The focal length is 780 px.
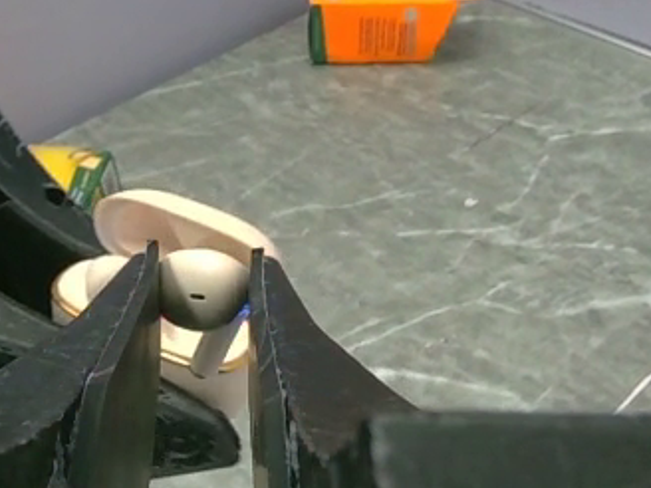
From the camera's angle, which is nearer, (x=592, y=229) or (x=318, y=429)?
(x=318, y=429)

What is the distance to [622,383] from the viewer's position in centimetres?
50.9

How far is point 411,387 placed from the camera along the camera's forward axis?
19.99 inches

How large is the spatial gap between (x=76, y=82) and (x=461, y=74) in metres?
0.376

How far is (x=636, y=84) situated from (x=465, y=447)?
2.553 feet

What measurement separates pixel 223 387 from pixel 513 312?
1.303ft

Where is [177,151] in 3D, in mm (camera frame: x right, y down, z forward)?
(-133, -83, 688)

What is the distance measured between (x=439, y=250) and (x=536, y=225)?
7.9cm

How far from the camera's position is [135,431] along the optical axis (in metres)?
0.100

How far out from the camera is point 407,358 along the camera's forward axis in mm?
524

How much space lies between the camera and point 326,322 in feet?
1.791

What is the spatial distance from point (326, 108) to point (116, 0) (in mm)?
229

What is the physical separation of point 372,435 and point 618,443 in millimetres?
10

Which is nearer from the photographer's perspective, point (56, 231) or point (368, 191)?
point (56, 231)

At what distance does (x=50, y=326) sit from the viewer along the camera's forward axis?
18.3 centimetres

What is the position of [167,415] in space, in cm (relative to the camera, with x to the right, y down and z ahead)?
(-3.6, 3.9, 17.6)

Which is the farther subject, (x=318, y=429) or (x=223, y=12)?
(x=223, y=12)

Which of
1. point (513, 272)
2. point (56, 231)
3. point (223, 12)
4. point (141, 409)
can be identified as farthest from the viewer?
point (223, 12)

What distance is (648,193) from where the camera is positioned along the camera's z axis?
635 mm

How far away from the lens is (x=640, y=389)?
0.507m

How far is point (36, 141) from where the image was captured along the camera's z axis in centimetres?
74.0

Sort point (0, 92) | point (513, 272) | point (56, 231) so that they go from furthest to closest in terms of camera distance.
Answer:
point (0, 92)
point (513, 272)
point (56, 231)

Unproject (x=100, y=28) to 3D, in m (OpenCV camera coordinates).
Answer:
(-0.218, -0.208, 0.725)
